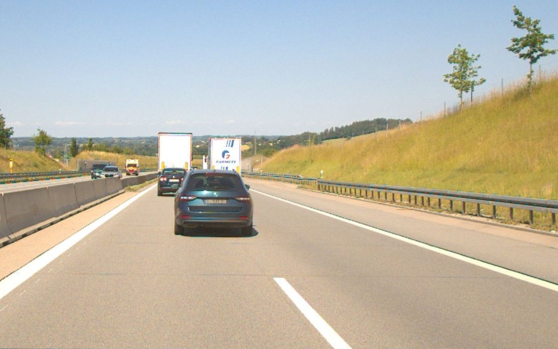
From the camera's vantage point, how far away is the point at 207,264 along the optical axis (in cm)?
1324

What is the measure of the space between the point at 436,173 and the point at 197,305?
109 ft

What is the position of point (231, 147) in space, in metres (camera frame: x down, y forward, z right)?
(-2.14, 69.14, -3.99)

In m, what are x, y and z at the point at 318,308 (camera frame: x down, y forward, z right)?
(1.41, 9.32, 0.43)

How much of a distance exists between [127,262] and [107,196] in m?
27.1

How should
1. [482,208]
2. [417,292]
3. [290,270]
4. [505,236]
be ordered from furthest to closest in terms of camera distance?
[482,208] > [505,236] > [290,270] > [417,292]

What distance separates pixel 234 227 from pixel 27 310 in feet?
27.9

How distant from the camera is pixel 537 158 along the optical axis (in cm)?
3228

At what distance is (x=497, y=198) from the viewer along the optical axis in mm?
25682

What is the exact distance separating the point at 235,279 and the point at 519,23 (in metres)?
38.8

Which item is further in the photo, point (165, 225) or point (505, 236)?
point (165, 225)

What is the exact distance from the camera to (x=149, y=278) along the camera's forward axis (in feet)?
37.6

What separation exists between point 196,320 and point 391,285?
3.78m

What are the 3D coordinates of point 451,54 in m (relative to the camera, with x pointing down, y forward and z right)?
(-7.79, 57.71, 11.62)

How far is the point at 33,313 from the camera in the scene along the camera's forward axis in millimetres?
8577

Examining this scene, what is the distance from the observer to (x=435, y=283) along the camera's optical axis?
1151 centimetres

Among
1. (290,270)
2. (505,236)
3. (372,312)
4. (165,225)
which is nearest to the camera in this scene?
(372,312)

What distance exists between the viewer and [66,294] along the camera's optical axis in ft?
32.4

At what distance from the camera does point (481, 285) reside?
11.3 m

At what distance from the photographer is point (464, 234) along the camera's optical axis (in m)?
20.6

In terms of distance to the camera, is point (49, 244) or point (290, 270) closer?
point (290, 270)

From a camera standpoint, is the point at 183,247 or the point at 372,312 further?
the point at 183,247

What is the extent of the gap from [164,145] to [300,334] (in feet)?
182
